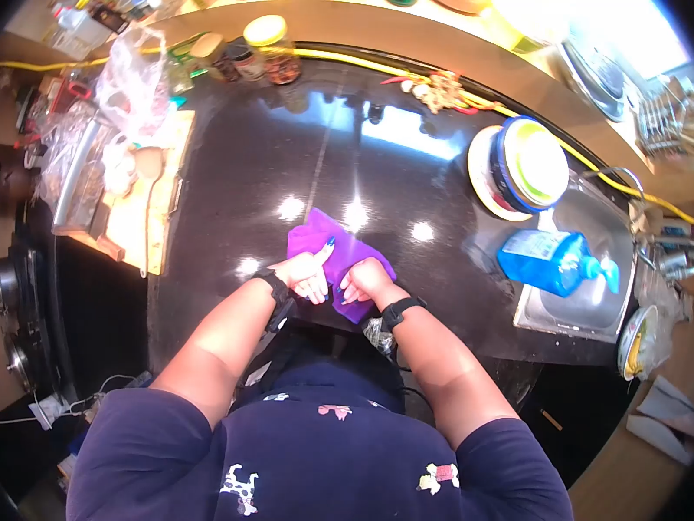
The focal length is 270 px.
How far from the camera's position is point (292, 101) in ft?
1.905

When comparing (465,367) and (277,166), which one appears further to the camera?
(277,166)

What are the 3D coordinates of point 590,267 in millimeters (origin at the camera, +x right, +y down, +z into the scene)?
(370, 9, 276)

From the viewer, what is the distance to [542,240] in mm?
387

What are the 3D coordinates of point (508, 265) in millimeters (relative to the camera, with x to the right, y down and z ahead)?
(339, 9, 488)

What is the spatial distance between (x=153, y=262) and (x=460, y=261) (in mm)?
694

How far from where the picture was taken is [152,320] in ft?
4.275

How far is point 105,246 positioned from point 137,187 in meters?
0.181

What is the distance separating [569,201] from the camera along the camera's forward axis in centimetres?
63.3

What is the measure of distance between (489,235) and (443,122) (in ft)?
0.887

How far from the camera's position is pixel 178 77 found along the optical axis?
17.08 inches

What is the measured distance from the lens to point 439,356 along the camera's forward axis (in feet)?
1.065

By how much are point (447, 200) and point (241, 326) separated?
0.455m

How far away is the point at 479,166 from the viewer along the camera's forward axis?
46.3 centimetres

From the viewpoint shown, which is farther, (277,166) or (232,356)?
(277,166)

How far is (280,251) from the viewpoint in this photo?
535 millimetres

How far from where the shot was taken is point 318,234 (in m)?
0.496

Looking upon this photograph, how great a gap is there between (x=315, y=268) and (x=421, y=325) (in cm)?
21.1

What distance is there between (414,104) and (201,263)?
0.591 metres

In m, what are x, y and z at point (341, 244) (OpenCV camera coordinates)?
(-0.010, -0.031, 0.501)
